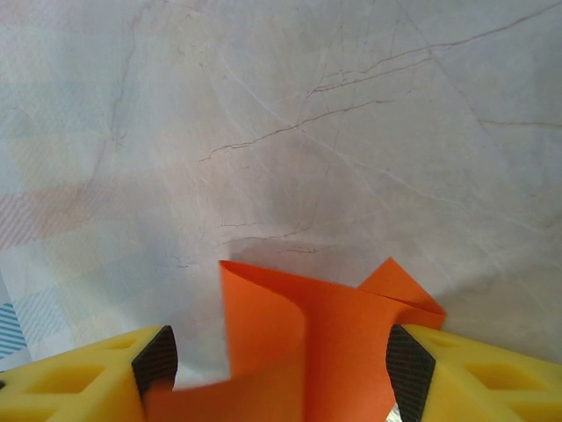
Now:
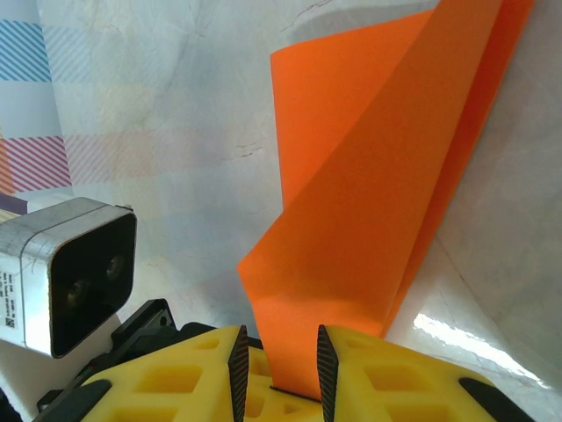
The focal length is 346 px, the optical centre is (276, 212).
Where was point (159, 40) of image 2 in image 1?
[74, 137]
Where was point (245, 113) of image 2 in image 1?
[175, 228]
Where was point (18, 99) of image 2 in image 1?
out of view
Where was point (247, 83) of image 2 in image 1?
[172, 200]
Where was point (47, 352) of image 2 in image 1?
out of view
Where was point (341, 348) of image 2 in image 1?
on the gripper
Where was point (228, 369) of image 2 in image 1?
on the gripper
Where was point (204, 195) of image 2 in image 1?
[144, 294]
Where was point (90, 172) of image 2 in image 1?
[15, 246]
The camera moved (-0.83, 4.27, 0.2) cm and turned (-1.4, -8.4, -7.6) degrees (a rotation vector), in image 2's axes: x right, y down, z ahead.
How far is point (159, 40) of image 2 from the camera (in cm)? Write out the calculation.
In image 1: (74, 137)
Lens distortion: small
With the camera's turn undone = (74, 137) rotated by (1.4, 8.4, 7.6) degrees = (147, 112)
Disparity in y = 112 - 40 = 72 px
Pixels from centre = 112 - 212 = -100 px
Depth = (focal length · move down - pixels from centre · move ahead) / disparity = (346 · 4.27 - (-100) · 0.2) / 72 = (1477.42 - (-20)) / 72 = 1497.42 / 72 = 20.8 cm
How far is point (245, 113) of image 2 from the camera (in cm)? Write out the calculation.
In image 1: (175, 228)
Lens distortion: small
With the camera's turn undone = (175, 228) rotated by (1.4, 8.4, 7.6) degrees = (227, 209)
Disparity in y = 209 - 113 = 96 px
Pixels from centre = 209 - 212 = -3 px
Depth = (focal length · move down - pixels from centre · move ahead) / disparity = (346 · 4.27 - (-3) · 0.2) / 96 = (1477.42 - (-0.6)) / 96 = 1478.02 / 96 = 15.4 cm
